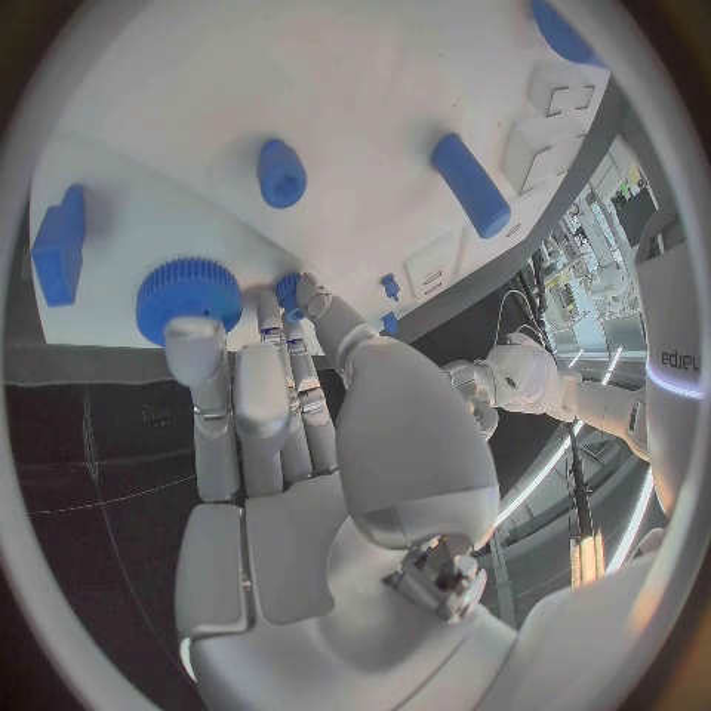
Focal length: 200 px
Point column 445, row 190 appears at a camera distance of 3.6 inches.
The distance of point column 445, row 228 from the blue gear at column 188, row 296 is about 7.2 inches.
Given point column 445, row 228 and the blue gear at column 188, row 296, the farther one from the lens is point column 445, row 228.
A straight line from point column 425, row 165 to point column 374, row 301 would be 5.9 inches long.
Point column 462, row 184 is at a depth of 2.4 inches.
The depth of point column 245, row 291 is 4.4 inches.
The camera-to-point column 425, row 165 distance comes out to 2.8 inches.
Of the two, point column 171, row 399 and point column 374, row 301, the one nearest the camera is point column 374, row 301.
